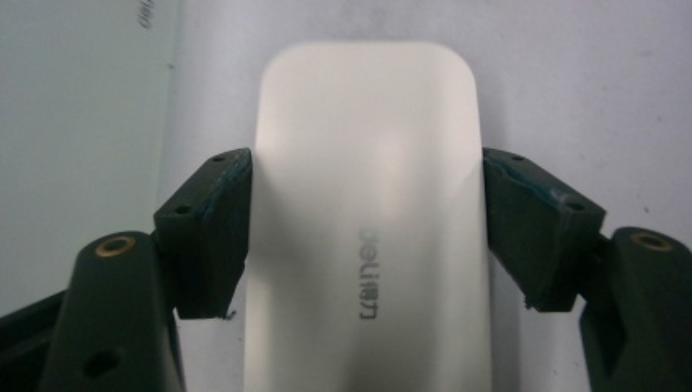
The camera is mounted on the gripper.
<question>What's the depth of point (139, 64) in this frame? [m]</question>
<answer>0.136 m</answer>
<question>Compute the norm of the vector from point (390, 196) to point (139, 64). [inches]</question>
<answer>4.5 in</answer>
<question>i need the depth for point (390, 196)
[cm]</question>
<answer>9.0 cm</answer>
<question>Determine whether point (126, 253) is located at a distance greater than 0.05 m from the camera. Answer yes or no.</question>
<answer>yes</answer>
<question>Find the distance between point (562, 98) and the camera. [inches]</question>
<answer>4.5 in</answer>
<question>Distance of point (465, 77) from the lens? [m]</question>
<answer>0.091 m</answer>
